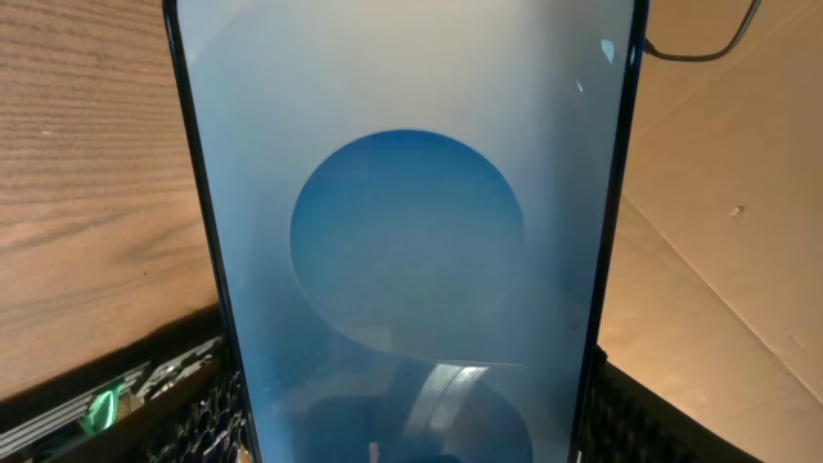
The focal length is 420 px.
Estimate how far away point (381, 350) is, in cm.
8.7
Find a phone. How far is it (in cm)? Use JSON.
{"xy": [406, 124], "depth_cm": 7.4}
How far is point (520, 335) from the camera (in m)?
0.09
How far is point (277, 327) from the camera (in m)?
0.09
